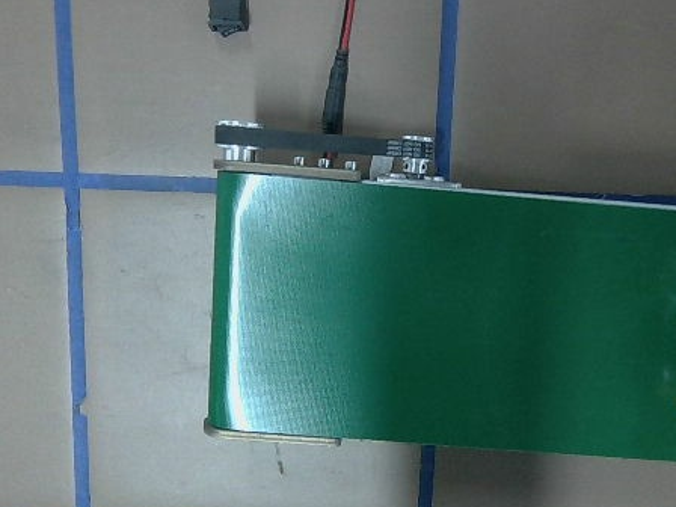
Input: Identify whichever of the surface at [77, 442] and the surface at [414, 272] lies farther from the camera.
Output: the surface at [77, 442]
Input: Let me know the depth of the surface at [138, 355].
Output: 48.4 centimeters
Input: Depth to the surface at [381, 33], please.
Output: 44.6 centimeters
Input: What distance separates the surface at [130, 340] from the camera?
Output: 48.3 centimeters
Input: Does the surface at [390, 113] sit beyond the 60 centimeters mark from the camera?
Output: no
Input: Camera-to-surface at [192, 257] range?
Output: 47.2 centimeters
